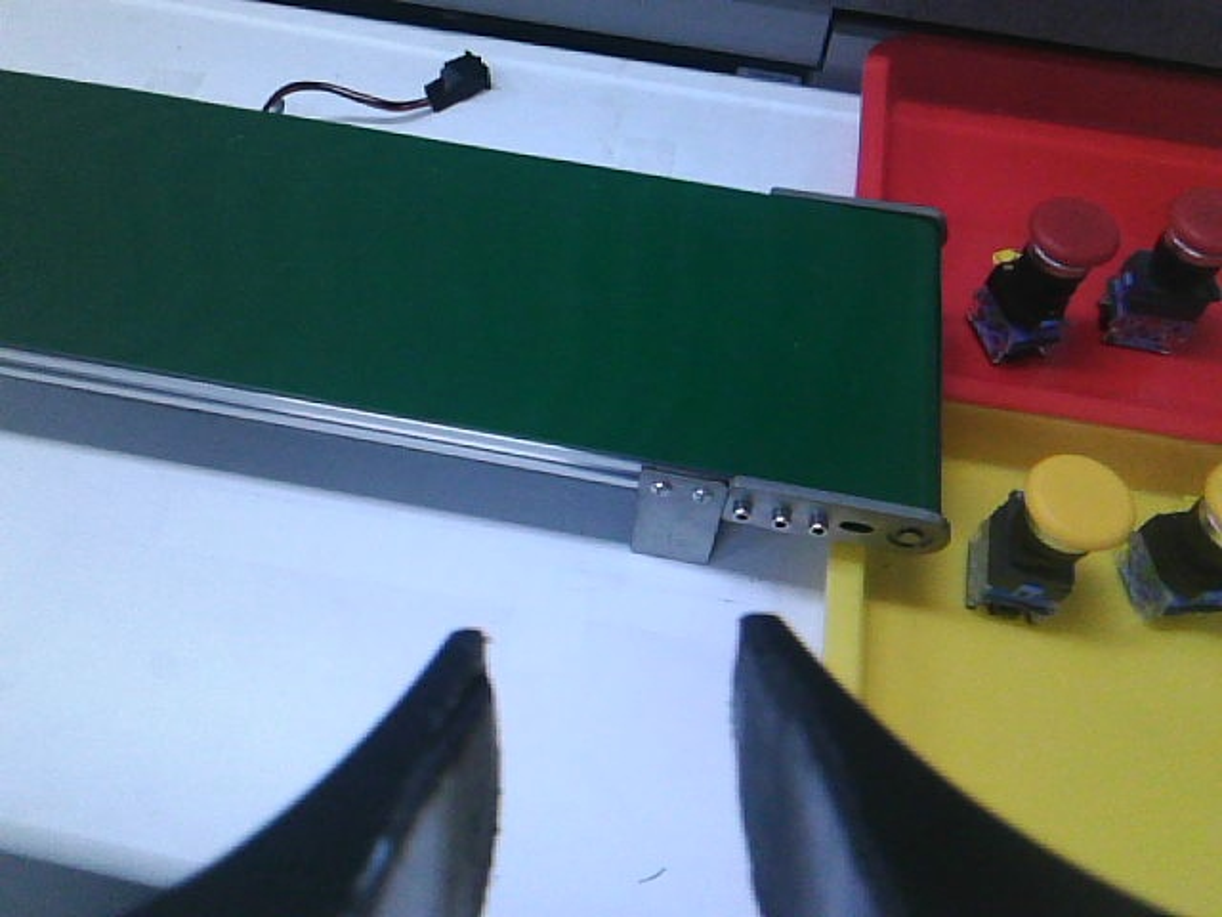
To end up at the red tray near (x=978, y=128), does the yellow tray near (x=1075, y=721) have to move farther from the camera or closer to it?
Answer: farther
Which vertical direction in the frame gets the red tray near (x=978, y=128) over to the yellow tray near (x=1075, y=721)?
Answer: down
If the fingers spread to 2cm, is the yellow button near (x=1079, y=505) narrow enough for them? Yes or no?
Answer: no
